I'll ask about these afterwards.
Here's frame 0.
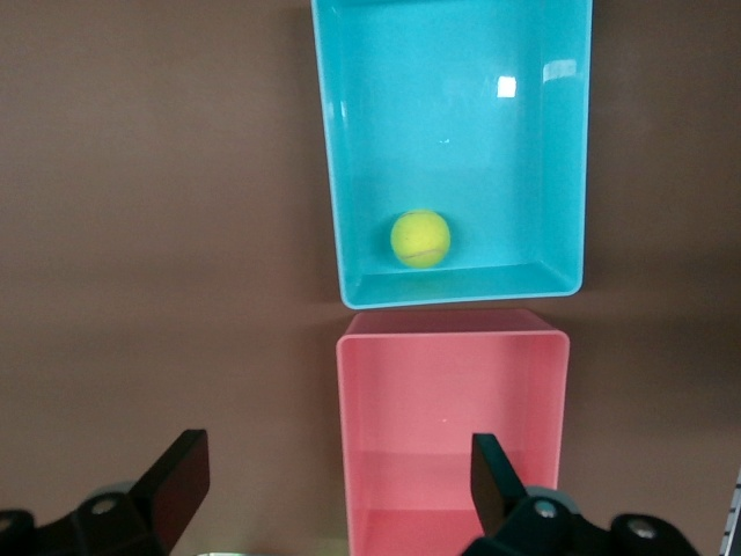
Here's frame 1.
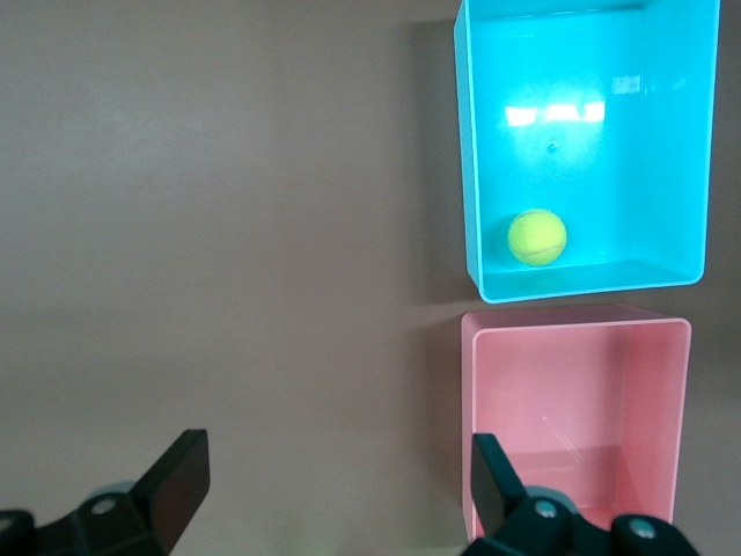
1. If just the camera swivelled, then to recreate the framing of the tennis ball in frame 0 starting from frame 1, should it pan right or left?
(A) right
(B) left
A
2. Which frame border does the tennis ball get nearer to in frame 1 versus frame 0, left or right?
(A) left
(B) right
B
